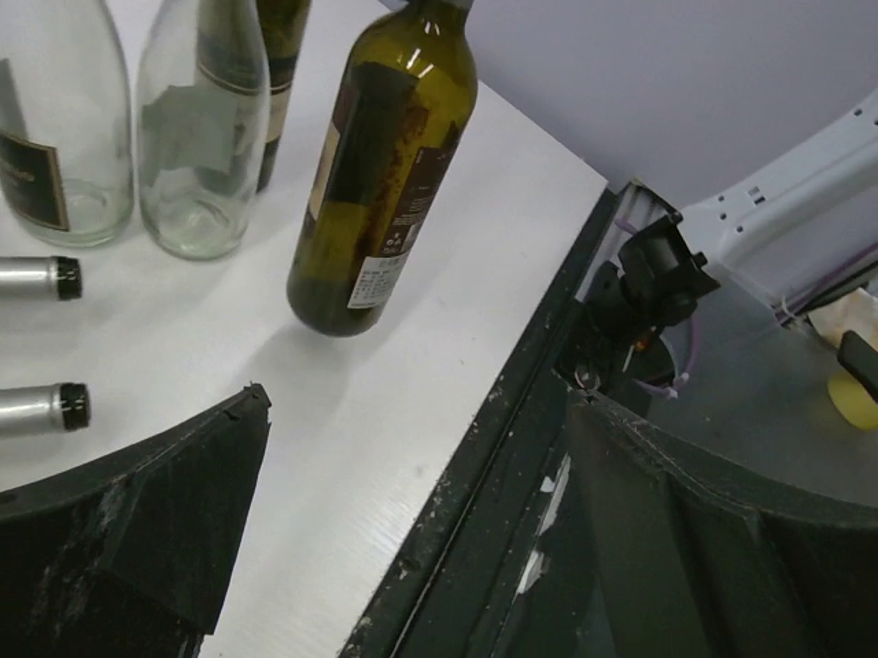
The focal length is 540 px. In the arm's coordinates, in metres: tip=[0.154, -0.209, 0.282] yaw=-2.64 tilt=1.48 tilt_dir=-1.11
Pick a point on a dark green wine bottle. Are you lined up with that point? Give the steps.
Dark green wine bottle: pixel (288, 37)
Going straight down, the gripper lands at: (268, 572)
Gap right in the picture ≈ -0.069 m, after correcting for the viewing angle (in raw pixels, the point is right of the landing spot)
Gap up in the picture ≈ 0.316 m
Picture right, in the arm's axes = (cos(yaw), sin(yaw)) = (cos(-2.64), sin(-2.64)) = (-0.877, -0.481)
Picture up, in the arm's axes = (-sin(yaw), cos(yaw)) = (0.481, -0.877)
Move = gap right · picture right + gap up · picture up = -0.069 · (-0.877, -0.481) + 0.316 · (0.481, -0.877) = (0.213, -0.244) m
Target = tip + move = (0.154, -0.209) + (0.213, -0.244) = (0.367, -0.453) m
Length of the move = √(0.213² + (-0.244)²) = 0.324 m
Lined up (within 0.02 m)? 0.324 ≥ 0.02, so no
